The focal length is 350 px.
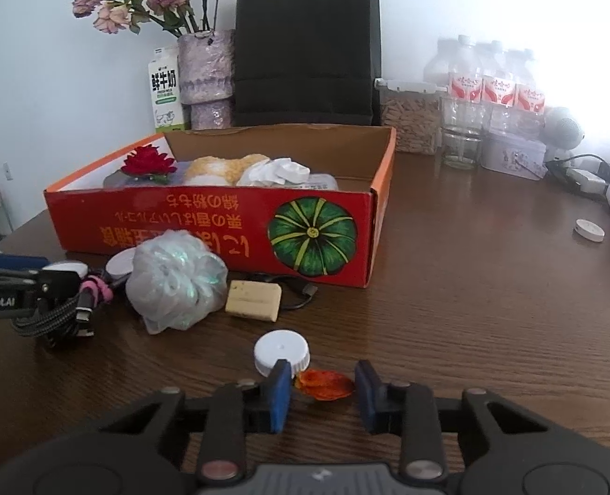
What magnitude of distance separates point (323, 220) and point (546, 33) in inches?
24.95

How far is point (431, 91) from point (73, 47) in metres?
1.045

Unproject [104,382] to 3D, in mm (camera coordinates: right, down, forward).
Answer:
(-123, 77, 173)

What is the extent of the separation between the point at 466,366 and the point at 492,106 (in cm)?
52.5

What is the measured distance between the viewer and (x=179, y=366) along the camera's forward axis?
185 mm

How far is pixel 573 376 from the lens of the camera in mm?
154

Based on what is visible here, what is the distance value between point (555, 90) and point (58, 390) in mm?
815

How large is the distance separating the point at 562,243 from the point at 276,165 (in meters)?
0.303

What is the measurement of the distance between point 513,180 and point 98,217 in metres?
0.546

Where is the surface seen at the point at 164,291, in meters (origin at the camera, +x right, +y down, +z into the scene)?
(-0.080, 0.024, 0.186)

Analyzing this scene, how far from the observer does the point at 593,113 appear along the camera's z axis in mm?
475

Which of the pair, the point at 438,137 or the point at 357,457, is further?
the point at 438,137

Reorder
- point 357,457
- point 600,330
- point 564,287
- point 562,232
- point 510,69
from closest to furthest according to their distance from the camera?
point 357,457, point 600,330, point 564,287, point 562,232, point 510,69

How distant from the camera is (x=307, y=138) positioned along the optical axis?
426 mm

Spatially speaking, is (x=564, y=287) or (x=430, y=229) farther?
(x=430, y=229)

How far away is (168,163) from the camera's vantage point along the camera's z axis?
13.73 inches

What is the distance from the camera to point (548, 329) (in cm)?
19.1

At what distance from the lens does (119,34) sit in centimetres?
72.2

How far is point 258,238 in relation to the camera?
240 mm

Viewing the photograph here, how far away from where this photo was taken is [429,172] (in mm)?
472

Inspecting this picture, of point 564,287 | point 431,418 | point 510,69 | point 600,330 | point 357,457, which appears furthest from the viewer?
point 510,69

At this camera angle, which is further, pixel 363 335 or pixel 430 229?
pixel 430 229

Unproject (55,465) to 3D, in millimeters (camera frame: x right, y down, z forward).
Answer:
(-49, 40, 44)
